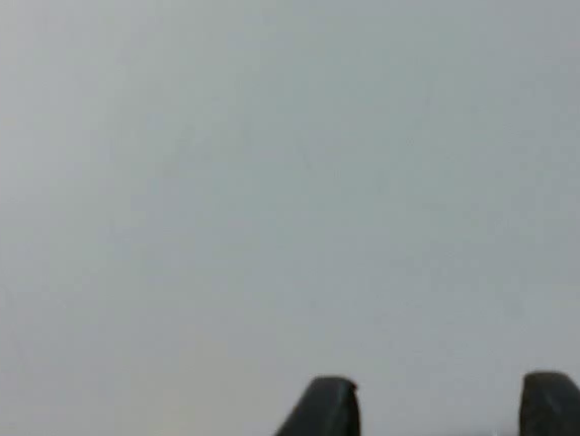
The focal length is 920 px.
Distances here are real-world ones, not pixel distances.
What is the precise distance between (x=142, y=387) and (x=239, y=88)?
210mm

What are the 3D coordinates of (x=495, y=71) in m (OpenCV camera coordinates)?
(0.115, -0.083, 0.506)

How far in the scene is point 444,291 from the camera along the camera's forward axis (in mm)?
556

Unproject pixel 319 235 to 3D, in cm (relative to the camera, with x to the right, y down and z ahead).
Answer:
(1.8, 1.1, 55.8)

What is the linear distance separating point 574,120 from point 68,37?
291 millimetres

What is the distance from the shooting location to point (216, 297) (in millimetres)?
583

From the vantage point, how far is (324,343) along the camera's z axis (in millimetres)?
580

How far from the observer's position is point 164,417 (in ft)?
2.027

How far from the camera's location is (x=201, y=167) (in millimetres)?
555

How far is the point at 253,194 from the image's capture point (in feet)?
1.822

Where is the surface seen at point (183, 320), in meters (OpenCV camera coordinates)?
(-0.066, 0.065, 0.592)

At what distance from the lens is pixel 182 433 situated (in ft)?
2.033

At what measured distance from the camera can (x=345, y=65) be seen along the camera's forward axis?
20.43 inches

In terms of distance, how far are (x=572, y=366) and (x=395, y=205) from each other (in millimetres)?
151

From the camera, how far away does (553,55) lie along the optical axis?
1.632ft

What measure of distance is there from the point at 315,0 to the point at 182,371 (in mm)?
252

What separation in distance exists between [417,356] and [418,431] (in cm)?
5.3

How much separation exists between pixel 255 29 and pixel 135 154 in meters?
0.106
